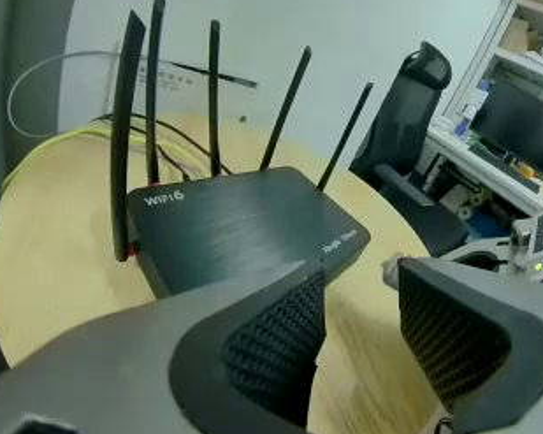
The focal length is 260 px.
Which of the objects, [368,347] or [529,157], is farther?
[529,157]

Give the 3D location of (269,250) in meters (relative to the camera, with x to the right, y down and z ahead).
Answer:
(-0.002, 0.034, 0.289)

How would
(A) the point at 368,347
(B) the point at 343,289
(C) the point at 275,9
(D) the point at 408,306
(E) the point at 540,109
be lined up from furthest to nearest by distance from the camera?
(E) the point at 540,109 > (C) the point at 275,9 > (B) the point at 343,289 > (A) the point at 368,347 > (D) the point at 408,306

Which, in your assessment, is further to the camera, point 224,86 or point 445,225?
point 445,225

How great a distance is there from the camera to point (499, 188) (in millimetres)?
990

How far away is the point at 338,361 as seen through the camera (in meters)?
0.264

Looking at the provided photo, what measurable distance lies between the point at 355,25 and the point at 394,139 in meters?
0.654

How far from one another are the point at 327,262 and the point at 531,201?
1244 mm

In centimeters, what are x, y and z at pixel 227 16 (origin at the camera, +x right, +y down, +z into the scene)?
(-11.8, -38.8, 45.2)

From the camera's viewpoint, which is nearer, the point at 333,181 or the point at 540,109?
the point at 333,181

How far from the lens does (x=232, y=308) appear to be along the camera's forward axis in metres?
0.089

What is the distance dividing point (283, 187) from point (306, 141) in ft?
1.590

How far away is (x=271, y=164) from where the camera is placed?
51.2cm

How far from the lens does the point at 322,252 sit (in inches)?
12.13

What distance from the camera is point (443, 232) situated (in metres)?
1.031

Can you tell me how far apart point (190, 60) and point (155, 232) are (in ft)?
1.342

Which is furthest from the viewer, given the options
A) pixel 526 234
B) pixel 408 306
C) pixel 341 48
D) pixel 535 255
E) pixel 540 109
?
pixel 540 109

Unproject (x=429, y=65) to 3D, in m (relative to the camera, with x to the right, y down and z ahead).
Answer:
(0.673, -0.642, 0.877)

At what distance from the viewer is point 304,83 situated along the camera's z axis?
651 mm

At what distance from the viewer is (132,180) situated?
35.5 cm

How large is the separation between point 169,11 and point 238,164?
317 mm

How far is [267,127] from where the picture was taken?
27.80 inches

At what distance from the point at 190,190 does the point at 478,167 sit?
1.348 metres
